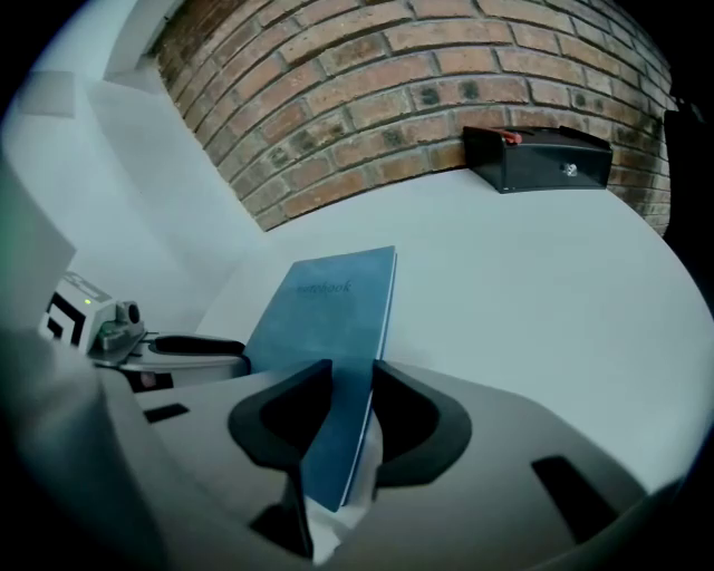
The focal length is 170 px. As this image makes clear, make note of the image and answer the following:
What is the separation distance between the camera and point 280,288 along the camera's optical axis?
205mm

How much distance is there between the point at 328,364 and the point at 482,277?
0.137 metres

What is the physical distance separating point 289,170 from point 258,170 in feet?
0.282

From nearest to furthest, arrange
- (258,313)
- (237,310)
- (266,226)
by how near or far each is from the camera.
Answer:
(258,313), (237,310), (266,226)

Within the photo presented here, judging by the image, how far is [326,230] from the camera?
0.288m

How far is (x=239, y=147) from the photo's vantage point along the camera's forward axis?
0.286 m

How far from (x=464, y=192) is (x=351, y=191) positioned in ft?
0.765

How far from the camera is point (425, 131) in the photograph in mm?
236

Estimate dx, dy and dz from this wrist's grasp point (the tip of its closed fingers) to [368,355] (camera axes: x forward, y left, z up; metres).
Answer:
(0.015, -0.017, -0.003)

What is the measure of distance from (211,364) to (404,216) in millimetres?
268

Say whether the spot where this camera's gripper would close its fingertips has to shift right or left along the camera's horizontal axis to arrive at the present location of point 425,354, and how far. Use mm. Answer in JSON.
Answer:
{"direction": "right", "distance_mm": 54}

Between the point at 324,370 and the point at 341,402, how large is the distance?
0.120 ft

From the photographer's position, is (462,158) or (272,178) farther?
(272,178)

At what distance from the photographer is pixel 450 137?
0.769 ft

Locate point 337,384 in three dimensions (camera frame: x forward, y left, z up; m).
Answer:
(0.116, 0.014, -0.078)

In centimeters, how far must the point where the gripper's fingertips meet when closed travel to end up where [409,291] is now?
7.8

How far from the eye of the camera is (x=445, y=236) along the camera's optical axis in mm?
167

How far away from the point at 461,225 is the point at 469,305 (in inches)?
4.12

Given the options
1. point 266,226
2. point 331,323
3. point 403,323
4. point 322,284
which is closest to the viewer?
point 403,323

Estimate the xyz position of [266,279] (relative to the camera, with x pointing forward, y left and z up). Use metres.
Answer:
(0.264, 0.151, 0.004)

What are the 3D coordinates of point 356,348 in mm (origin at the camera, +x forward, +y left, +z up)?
(126, 0, -52)

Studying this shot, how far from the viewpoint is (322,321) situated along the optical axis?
14.9cm

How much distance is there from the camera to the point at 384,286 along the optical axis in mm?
147

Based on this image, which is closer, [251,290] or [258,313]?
[258,313]

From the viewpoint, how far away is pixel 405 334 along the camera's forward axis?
0.119m

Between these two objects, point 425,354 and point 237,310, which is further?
point 237,310

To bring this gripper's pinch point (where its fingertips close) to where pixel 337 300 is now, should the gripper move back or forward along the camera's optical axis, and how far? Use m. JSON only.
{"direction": "forward", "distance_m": 0.049}
